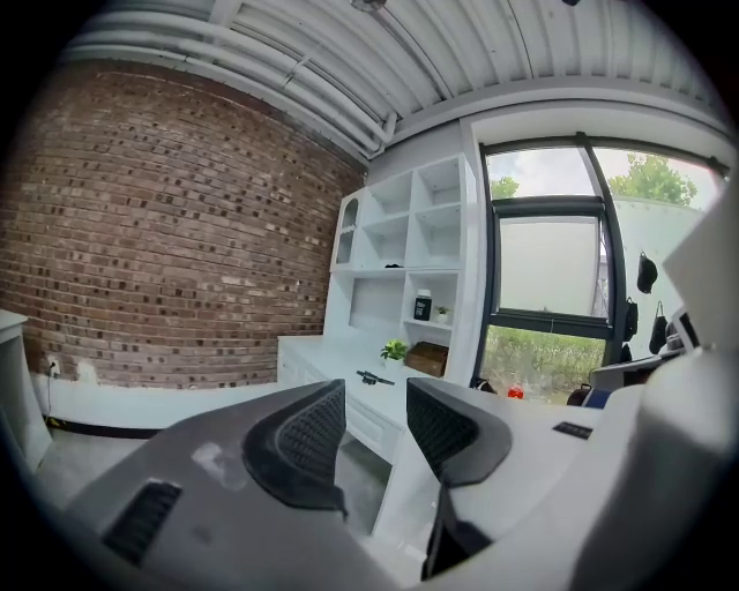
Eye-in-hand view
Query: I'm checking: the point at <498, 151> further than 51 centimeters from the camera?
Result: yes
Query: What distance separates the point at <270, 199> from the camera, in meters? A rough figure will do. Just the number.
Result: 1.03
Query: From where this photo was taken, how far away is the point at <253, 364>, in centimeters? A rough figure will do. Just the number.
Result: 103
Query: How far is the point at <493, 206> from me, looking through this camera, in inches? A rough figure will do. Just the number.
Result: 43
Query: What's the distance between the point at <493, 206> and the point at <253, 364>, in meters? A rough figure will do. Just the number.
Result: 2.09
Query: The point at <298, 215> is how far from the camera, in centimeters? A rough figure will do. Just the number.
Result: 121
